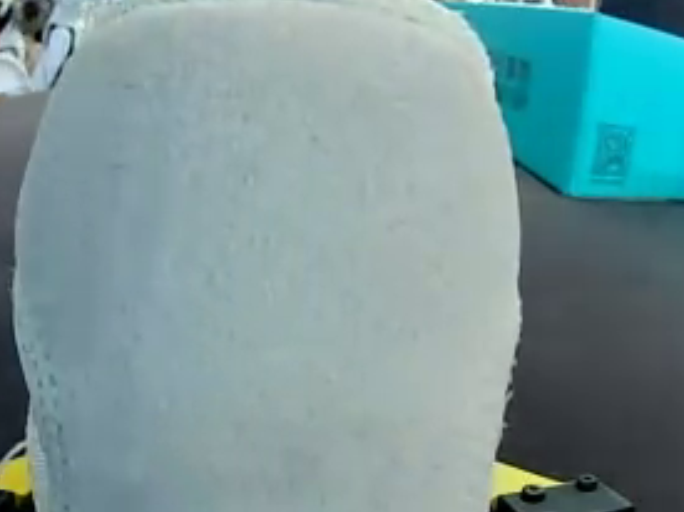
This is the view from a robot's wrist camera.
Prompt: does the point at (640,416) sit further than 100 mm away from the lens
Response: Yes.

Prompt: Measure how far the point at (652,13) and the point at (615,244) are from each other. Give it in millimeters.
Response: 6146

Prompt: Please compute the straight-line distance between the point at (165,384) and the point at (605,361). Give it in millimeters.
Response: 198

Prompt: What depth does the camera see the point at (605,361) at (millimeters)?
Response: 198

